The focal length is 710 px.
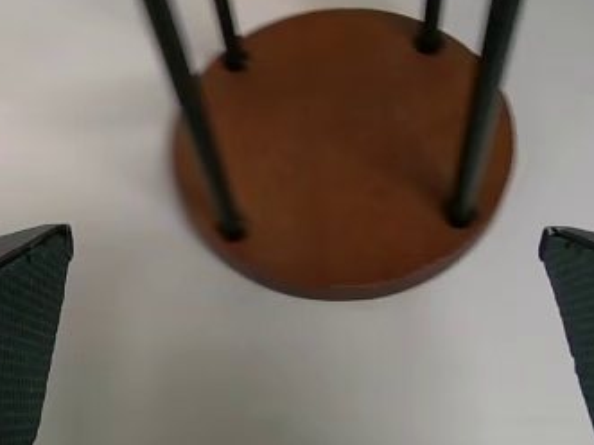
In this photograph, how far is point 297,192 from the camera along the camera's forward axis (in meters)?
0.22

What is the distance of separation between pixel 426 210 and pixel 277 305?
2.05 inches

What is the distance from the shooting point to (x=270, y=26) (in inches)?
9.83

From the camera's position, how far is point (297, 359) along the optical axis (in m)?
0.20

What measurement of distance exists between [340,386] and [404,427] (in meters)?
0.02

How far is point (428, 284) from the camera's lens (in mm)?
213

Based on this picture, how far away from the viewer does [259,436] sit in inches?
7.63

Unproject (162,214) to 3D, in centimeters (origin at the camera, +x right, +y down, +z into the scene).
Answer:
(-4.4, -0.3, 22.9)

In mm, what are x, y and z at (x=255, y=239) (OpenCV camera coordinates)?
(-13, 5, 212)

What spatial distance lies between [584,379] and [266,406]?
11.4cm

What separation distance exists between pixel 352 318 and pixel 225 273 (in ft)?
0.13

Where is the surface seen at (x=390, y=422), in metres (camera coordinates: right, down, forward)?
(0.025, 0.054, 0.194)

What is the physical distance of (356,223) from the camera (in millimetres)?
213

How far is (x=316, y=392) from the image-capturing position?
0.655 ft

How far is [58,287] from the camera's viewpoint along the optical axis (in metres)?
0.10

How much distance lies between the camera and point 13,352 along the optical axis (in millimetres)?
79
